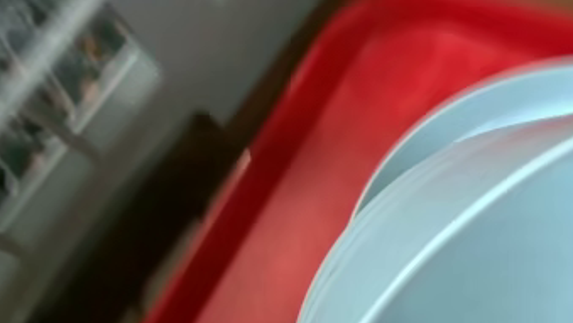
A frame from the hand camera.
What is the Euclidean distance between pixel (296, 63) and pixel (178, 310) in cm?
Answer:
13.9
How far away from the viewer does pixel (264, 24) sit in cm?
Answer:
28.3
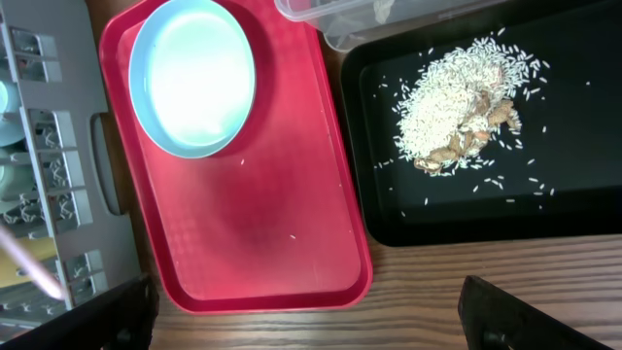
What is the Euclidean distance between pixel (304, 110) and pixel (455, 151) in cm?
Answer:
15.7
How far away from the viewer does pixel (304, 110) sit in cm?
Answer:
34.5
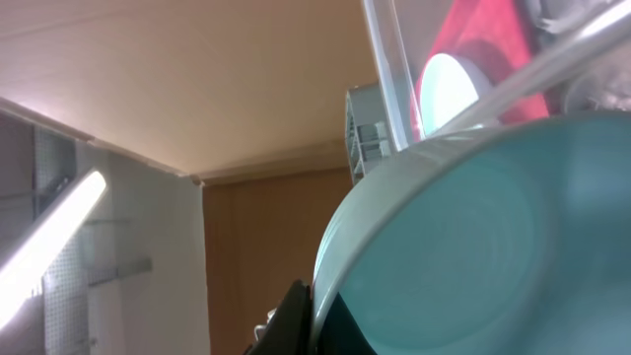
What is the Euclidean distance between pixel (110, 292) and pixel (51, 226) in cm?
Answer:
200.4
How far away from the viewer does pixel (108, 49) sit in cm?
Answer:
49.9
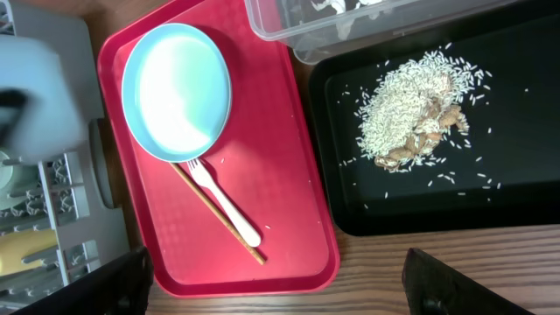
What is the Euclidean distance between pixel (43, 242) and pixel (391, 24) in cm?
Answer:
58.1
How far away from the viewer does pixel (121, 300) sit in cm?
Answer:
7.8
